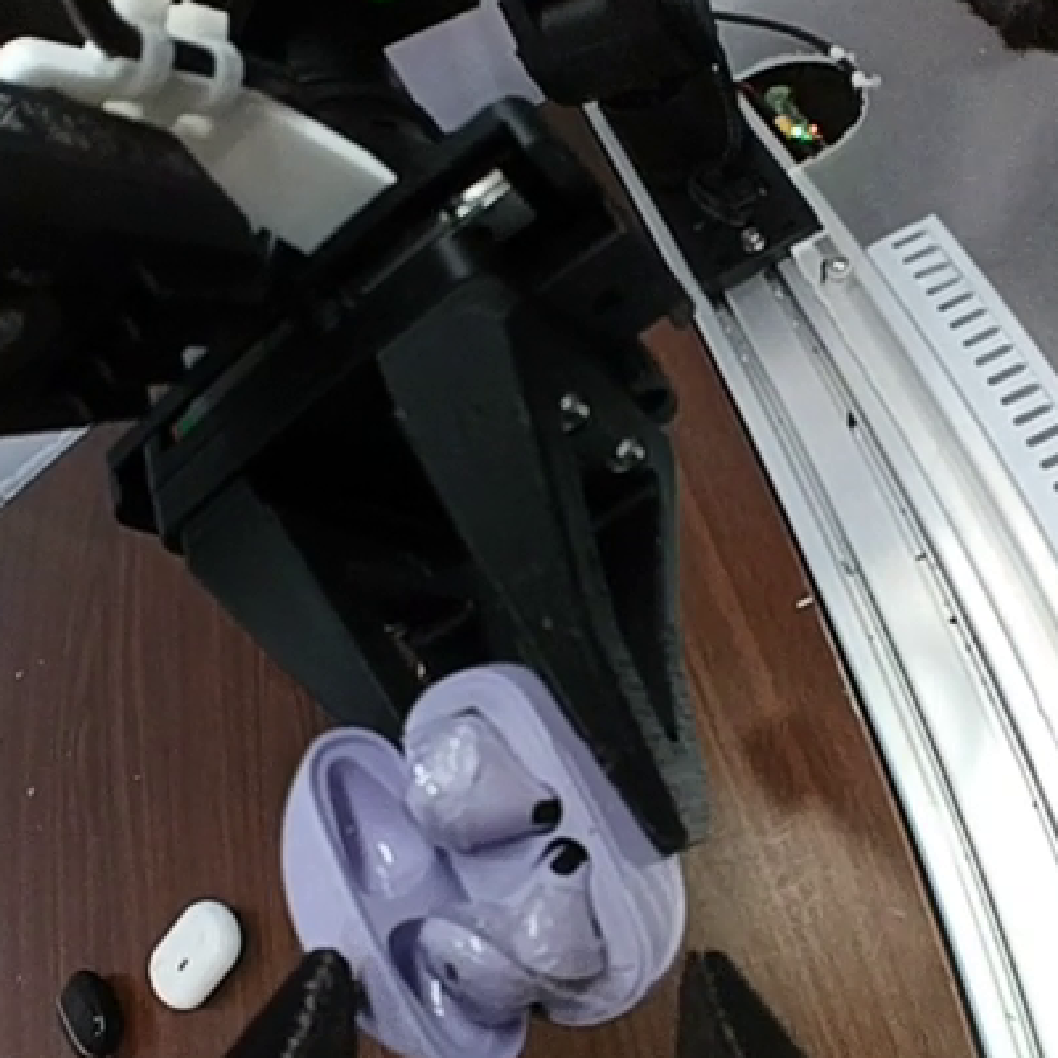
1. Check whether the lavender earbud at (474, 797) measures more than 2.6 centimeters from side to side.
No
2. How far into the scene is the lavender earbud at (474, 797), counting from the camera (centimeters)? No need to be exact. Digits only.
10
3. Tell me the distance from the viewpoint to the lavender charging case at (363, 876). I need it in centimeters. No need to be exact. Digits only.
10
